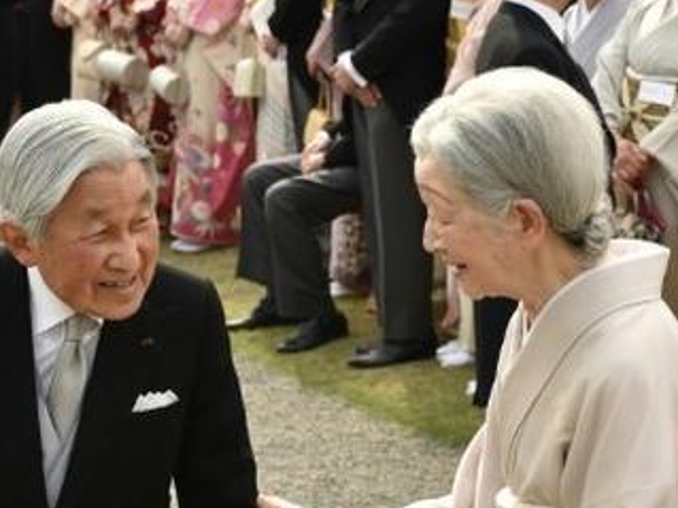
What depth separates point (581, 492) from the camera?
11.2 feet

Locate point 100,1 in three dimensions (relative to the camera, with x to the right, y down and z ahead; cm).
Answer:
(-116, -124, 1219)

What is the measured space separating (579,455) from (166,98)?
841 centimetres

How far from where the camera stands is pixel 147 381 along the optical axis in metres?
3.76

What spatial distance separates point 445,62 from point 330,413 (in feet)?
4.79

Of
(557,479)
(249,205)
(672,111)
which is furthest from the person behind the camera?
(249,205)

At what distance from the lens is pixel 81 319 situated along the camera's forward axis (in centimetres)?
375

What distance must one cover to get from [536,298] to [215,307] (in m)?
0.62

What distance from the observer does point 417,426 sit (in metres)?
8.65

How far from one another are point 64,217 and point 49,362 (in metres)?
0.28

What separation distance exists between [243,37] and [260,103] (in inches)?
12.4

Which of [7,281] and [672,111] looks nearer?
[7,281]

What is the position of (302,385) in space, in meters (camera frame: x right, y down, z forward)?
(-0.13, 0.49, 9.28)

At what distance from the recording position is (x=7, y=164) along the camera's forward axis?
11.9ft

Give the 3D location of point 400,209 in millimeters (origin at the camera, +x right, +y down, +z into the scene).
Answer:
(233, -169, 9485)

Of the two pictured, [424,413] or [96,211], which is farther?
[424,413]

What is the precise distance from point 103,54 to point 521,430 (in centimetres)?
886

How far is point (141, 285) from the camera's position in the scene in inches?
145

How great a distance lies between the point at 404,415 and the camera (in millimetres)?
8788

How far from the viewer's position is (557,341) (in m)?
3.46

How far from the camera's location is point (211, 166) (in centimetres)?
1159

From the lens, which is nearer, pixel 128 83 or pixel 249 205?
pixel 249 205

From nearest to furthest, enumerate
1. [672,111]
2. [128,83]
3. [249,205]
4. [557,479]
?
[557,479], [672,111], [249,205], [128,83]
